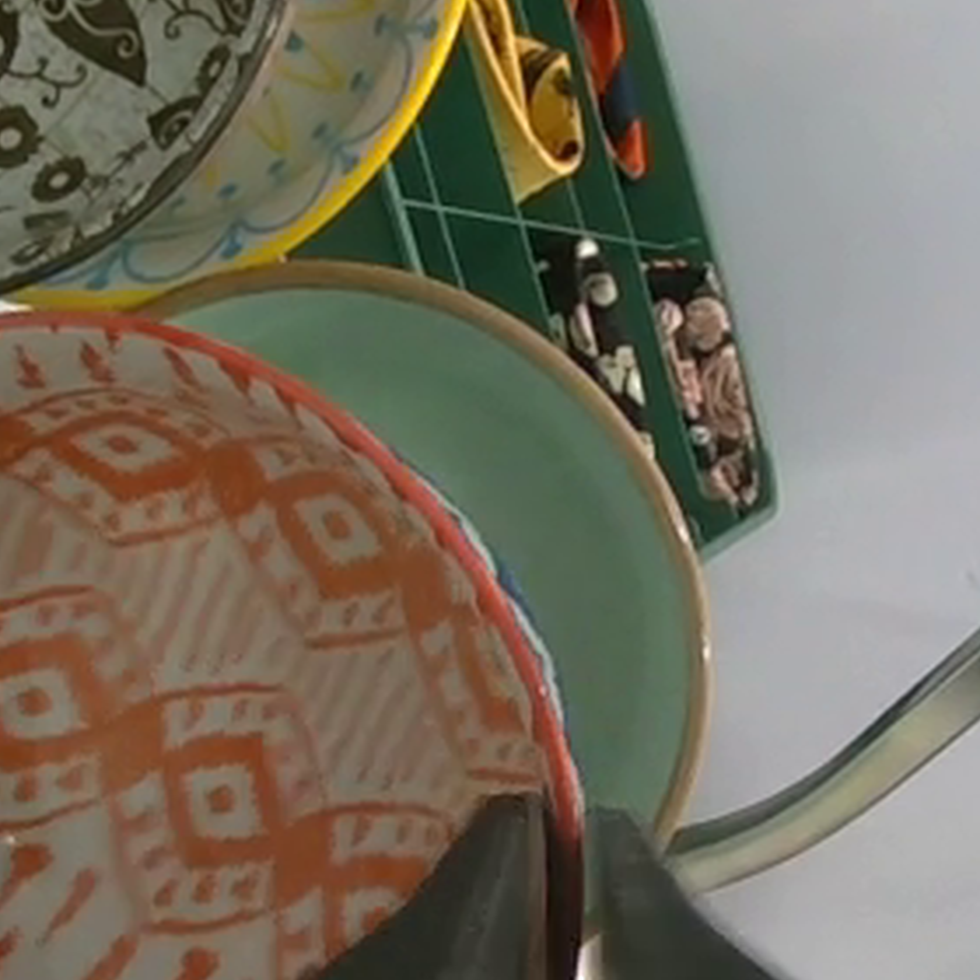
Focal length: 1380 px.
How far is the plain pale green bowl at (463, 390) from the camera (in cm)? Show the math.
Actual size ~ 9.2 cm
Edge pixels: (284, 264), (705, 718)
Size in the image = sqrt((705 - 284)**2 + (718 - 264)**2) = 619 px
Distance = focal length * actual size / size in the image = 1380 * 9.2 / 619 = 20.5 cm
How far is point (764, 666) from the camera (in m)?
0.64
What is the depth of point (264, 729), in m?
0.19
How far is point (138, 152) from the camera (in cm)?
20.4
